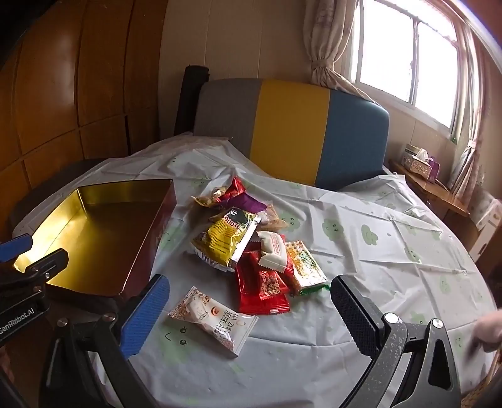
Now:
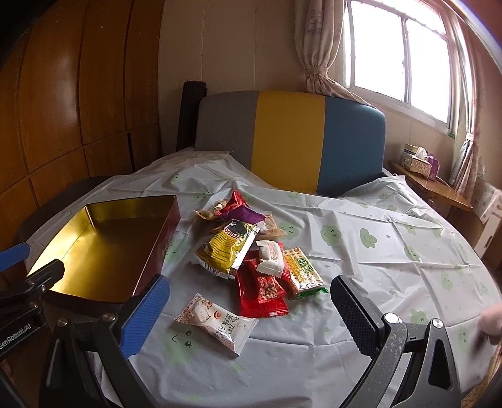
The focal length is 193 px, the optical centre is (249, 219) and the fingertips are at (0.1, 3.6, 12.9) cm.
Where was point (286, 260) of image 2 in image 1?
[289, 253]
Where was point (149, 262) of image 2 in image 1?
[142, 250]
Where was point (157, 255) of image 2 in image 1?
[150, 243]
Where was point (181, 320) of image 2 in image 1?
[175, 316]
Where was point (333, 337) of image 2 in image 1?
[335, 337]
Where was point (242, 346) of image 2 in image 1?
[241, 346]
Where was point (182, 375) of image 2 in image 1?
[176, 376]
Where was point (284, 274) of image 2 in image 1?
[287, 269]
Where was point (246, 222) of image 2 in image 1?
[247, 211]
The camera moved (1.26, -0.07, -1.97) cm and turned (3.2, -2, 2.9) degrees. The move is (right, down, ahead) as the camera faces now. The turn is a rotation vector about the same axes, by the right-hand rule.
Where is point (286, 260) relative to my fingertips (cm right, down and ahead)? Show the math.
Same point in image 1: (289, 253)
Lens distortion: too large to triangulate
Depth by eye: about 28.8 cm
Right of the camera: about 5.7 cm
Down from the camera: about 6.3 cm
Offset = (right, down, depth) - fingertips = (5.7, 6.3, 28.8) - (0.1, 3.6, 12.9) = (5.6, 2.7, 15.9) cm
Is that point where the fingertips would close? no
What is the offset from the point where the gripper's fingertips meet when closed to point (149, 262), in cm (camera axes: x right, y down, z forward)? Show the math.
Same point in image 1: (142, 250)
Lens distortion: too large to triangulate
Depth by eye: about 22.2 cm
Right of the camera: about -13.0 cm
Down from the camera: about 5.6 cm
Offset = (right, down, depth) - fingertips = (-13.0, 5.6, 22.2) - (0.1, 3.6, 12.9) = (-13.1, 2.0, 9.3) cm
Is that point where the fingertips would close? no
